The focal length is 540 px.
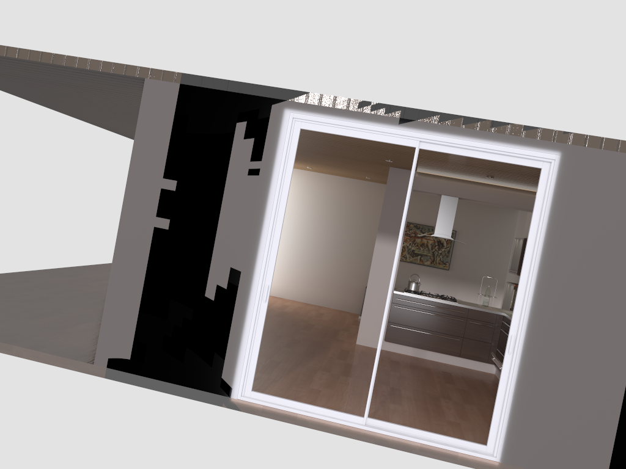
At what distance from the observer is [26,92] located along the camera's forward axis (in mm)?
7415

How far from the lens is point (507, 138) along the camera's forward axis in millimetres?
4516

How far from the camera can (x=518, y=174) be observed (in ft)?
21.5

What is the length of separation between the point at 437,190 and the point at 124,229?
4.68 metres

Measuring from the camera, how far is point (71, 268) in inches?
398

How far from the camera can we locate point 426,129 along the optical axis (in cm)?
461

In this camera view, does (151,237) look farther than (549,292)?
Yes

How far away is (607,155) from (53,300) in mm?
6715

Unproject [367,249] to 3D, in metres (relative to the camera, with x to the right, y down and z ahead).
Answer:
(1.12, 0.31, 11.05)

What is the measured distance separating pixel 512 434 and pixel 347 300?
6673 mm

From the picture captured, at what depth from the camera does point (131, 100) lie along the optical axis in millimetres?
6406

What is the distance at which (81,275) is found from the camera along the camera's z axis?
9580mm

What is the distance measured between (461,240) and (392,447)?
22.1 ft

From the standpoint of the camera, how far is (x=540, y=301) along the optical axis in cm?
448

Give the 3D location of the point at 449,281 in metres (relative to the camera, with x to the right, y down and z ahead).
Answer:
(2.71, 0.93, 10.81)

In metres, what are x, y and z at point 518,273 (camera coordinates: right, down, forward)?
(3.22, 0.61, 8.50)

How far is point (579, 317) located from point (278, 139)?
2932 millimetres

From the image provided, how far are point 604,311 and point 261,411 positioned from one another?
9.85ft

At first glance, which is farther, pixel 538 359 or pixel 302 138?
pixel 302 138

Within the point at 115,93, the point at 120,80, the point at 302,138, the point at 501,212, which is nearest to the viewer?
the point at 120,80

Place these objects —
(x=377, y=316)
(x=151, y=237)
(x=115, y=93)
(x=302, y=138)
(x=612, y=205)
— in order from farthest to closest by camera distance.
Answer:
(x=377, y=316)
(x=302, y=138)
(x=115, y=93)
(x=151, y=237)
(x=612, y=205)

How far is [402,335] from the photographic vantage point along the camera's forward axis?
313 inches

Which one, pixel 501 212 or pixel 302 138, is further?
pixel 501 212
